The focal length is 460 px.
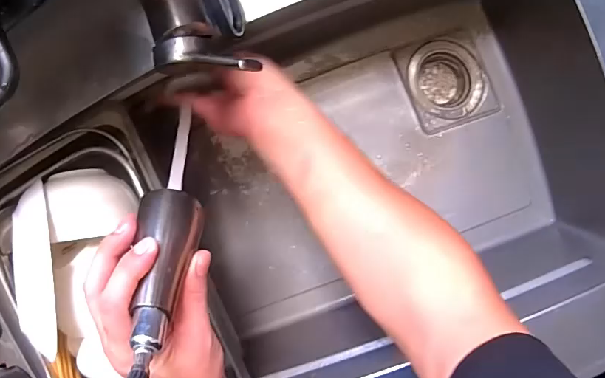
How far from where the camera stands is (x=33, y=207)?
0.36m

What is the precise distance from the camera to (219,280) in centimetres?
61.4

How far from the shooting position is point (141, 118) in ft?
1.64

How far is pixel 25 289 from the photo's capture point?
34.7cm

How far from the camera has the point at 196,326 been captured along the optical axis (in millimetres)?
287

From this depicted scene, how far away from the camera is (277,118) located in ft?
1.30

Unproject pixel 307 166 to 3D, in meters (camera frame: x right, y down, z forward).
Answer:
(0.004, -0.019, 0.374)

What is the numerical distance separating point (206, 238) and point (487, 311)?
16.46 inches

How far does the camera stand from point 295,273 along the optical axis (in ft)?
1.99

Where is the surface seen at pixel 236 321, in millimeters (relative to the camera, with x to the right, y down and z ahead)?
(-92, 185, 614)

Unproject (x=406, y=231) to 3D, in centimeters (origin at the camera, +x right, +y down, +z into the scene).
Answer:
(7.8, 3.0, 33.4)

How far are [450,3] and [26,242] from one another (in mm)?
587

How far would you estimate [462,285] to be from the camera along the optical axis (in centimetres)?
31.3

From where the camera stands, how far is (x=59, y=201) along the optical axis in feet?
1.23
